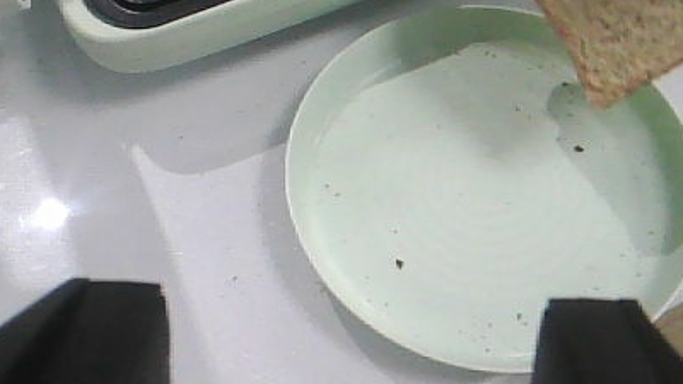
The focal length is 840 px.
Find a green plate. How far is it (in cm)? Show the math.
Location: (465, 193)
Edge pixels: (315, 82), (665, 305)
Apparent size = √((665 − 315)² + (305 − 82)²) = 415 px
Physical size ≈ 18.2 cm
Depth = focal length × physical size ÷ apparent size = 840 × 18.2 ÷ 415 = 36.8 cm
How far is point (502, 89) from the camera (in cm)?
41.2
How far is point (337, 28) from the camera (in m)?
0.43
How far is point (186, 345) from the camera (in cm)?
35.2
